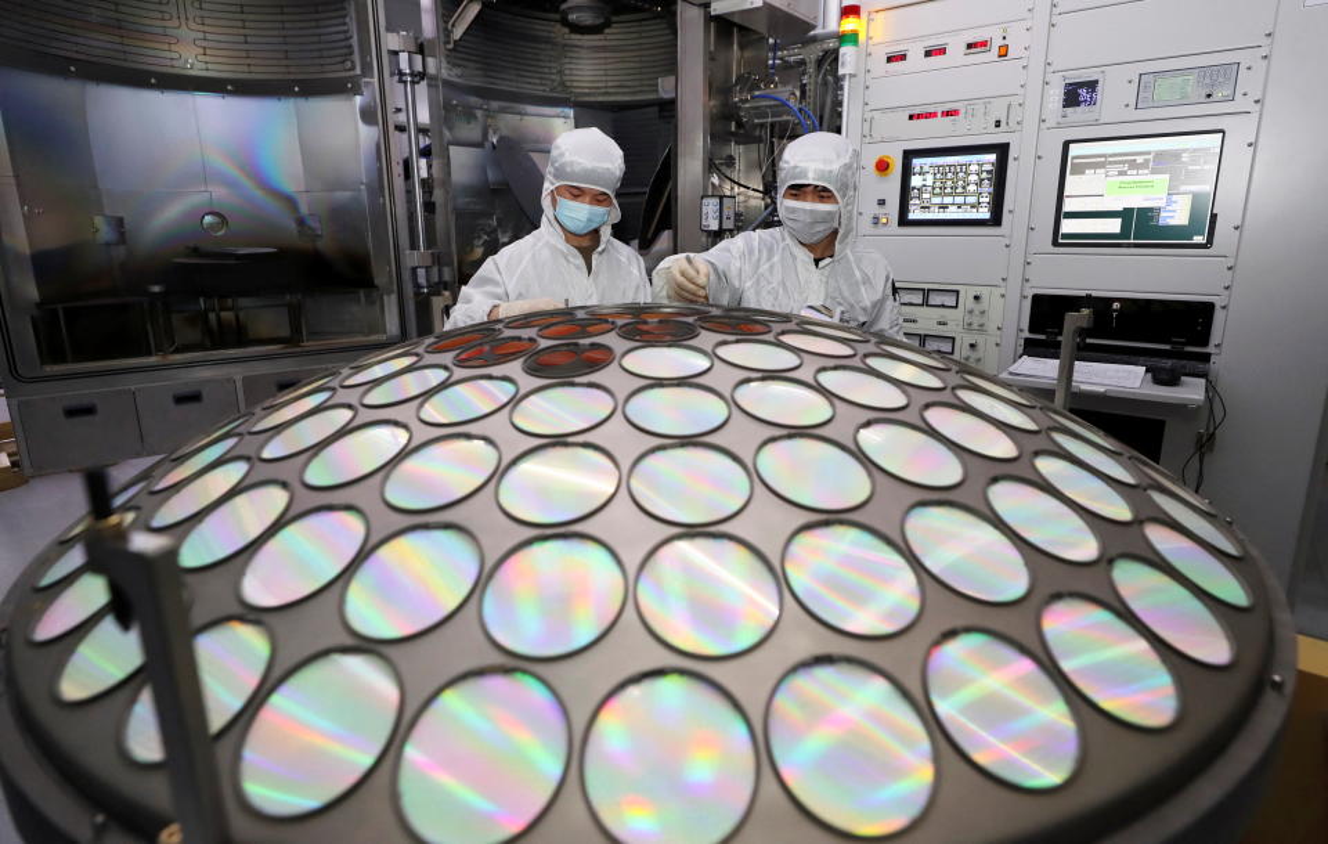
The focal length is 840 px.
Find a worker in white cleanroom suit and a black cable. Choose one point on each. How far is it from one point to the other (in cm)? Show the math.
Worker in white cleanroom suit: at (797, 251), depth ≈ 205.8 cm
Black cable: at (1206, 436), depth ≈ 218.5 cm
Offset in the image plane ≈ 117.1 cm
Depth offset = 218.5 - 205.8 = 12.7 cm
Total distance = √(offset in the image plane² + depth offset²) = √(117.1² + 12.7²) = 117.8 cm
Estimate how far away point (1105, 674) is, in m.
0.733
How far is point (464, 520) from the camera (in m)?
0.776
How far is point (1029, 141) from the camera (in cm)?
230.0
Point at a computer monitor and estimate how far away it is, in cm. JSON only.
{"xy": [1139, 191], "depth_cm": 218.1}
